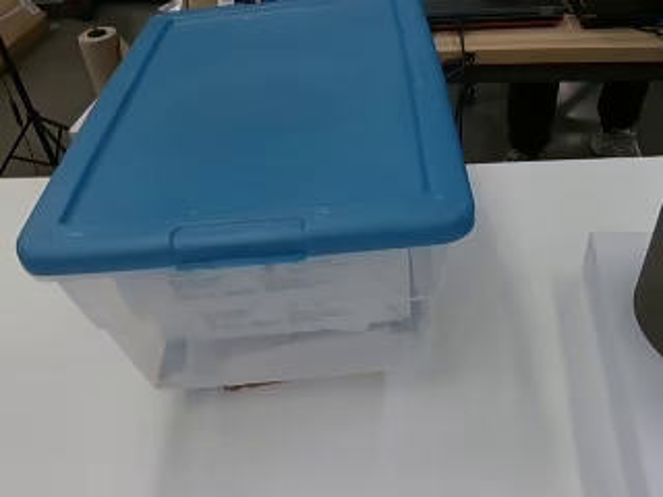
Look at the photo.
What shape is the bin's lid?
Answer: Rectangular with rounded corners
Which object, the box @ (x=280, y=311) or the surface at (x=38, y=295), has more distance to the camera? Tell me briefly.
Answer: The surface at (x=38, y=295) is further away.
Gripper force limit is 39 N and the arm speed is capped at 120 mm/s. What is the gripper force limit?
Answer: The gripper force limit is 39 N.
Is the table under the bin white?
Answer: Yes, it is white.
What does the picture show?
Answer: A clear plastic storage bin with a blue lid sits on a white table, with a cluttered room behind it.
